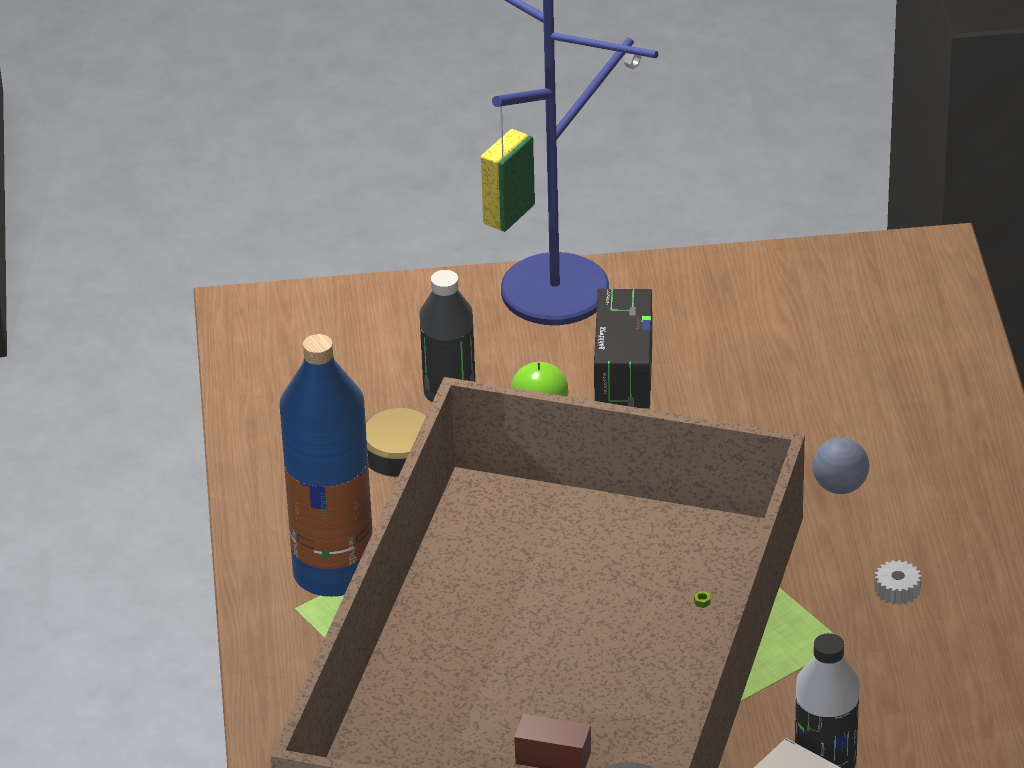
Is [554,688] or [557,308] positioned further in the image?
[557,308]

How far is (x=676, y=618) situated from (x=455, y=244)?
1.988 meters

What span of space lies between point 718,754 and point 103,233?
2374 mm

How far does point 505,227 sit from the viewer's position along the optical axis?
4.637 metres

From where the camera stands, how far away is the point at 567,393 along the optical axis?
460.9 centimetres

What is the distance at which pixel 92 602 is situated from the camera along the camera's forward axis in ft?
18.639

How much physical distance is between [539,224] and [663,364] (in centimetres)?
164.1

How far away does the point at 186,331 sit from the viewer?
20.121 feet

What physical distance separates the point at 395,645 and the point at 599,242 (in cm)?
201.0

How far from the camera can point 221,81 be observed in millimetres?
6622

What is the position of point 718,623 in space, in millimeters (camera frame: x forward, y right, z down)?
(4353, 217, 252)

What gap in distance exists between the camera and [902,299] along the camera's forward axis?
15.650 ft

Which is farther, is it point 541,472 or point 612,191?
point 612,191

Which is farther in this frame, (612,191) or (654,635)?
(612,191)

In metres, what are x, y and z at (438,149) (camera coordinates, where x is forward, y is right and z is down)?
(6.466, -0.115, -0.366)

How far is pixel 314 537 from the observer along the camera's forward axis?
4353mm

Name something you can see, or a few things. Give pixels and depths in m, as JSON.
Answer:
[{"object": "bottle", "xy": [325, 471], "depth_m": 4.291}, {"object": "block", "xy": [552, 743], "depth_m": 4.168}]

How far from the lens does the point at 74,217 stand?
6.355m
